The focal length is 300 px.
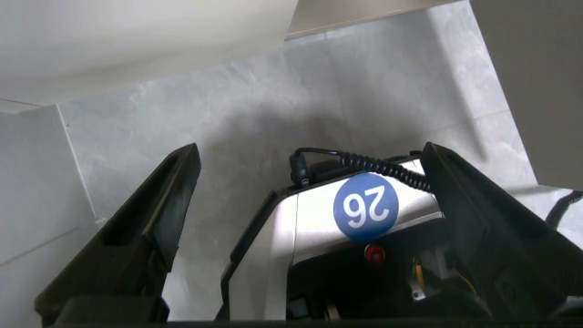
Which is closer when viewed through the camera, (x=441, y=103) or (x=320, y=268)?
(x=320, y=268)

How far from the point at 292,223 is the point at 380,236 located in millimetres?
127

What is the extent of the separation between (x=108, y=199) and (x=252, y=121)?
310 millimetres

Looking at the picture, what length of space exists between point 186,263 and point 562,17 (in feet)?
2.51

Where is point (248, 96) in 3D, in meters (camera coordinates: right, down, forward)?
(-0.084, -0.143, 0.583)

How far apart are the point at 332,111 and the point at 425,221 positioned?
0.29 m

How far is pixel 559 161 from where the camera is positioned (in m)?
0.54

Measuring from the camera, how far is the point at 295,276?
1.376 feet

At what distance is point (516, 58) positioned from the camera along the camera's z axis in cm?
52.0

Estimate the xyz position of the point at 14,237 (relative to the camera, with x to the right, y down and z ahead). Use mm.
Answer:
(-369, 91, 389)

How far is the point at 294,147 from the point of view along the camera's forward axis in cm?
61.5

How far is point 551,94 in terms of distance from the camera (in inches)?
19.32

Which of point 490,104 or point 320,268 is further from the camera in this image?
point 490,104

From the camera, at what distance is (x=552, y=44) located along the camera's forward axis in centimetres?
45.4

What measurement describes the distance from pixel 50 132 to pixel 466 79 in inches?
33.03

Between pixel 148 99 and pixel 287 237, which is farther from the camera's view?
pixel 148 99

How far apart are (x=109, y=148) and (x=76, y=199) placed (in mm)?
107

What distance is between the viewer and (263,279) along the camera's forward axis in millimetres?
409

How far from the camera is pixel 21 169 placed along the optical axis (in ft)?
1.40

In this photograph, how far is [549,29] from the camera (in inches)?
17.67

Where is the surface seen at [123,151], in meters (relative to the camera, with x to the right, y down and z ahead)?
(-0.313, -0.032, 0.549)
